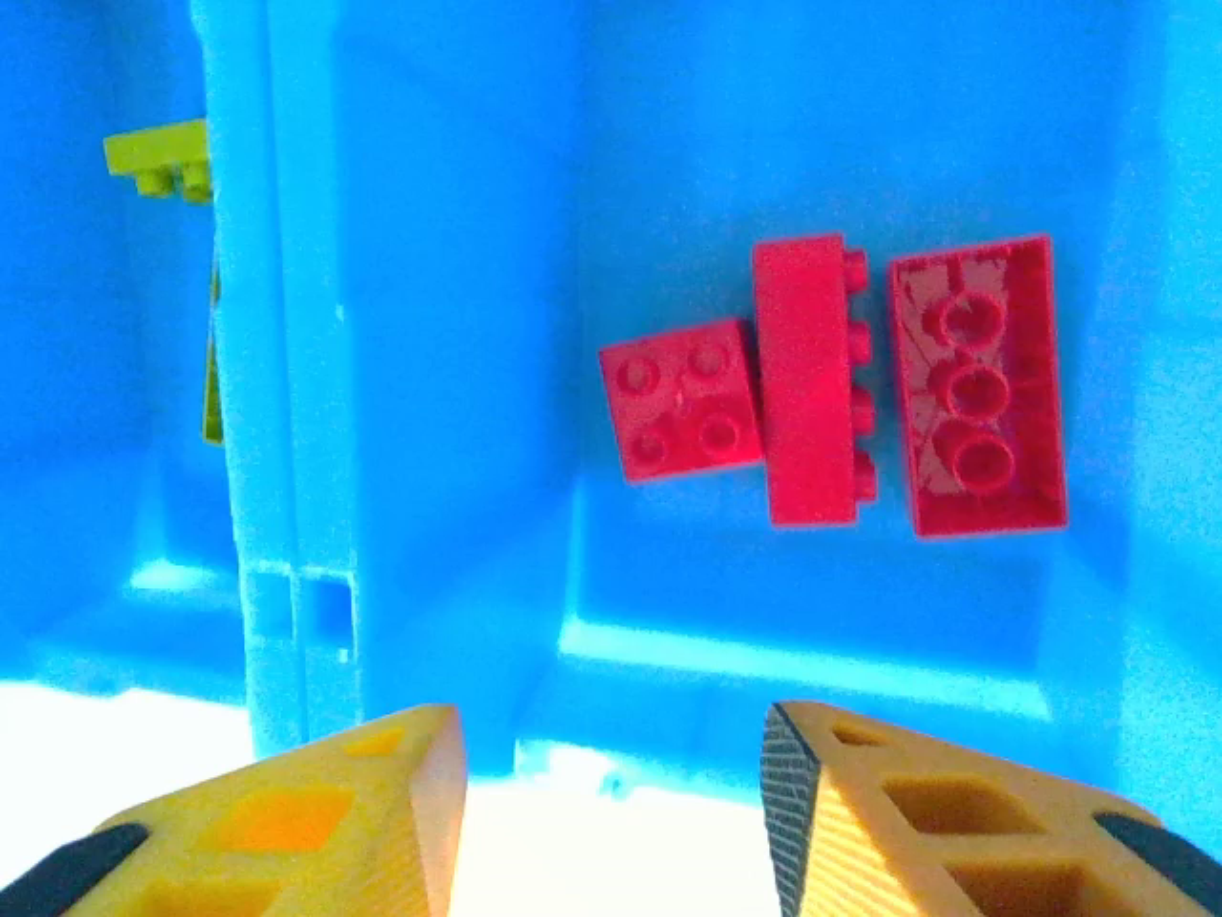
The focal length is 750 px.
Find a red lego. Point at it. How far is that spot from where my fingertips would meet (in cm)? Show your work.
Where the fingertips would meet: pixel (614, 744), depth ~ 9.3 cm
Red lego: pixel (969, 306), depth ~ 16.6 cm
Ahead = object depth - fingertip depth = 16.6 - 9.3 = 7.3 cm
Right of the fingertips ~ 8.0 cm
Down from the fingertips ~ -6.9 cm
Total distance = sqrt(ahead**2 + right**2 + down**2) = sqrt(7.3**2 + 8.0**2 + (-6.9)**2) = 12.8 cm
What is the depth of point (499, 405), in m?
0.16
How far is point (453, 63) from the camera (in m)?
0.13
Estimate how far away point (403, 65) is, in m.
0.12
